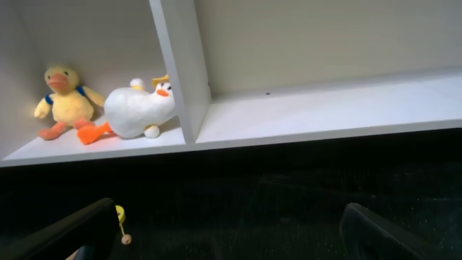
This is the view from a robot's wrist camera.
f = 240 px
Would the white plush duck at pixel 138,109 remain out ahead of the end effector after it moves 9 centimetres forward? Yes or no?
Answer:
yes
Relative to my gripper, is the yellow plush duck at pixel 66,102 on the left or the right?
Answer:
My answer: left.
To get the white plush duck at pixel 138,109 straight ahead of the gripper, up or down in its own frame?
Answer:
For pointing at the white plush duck at pixel 138,109, the required vertical shift in gripper coordinates is down.
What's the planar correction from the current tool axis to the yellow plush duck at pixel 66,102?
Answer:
Move 0.294 metres to the left and 0.076 metres down.
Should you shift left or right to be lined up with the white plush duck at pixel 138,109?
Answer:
Should be left.
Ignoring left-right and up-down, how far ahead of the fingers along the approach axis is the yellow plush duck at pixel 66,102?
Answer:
Roughly 0.311 metres.
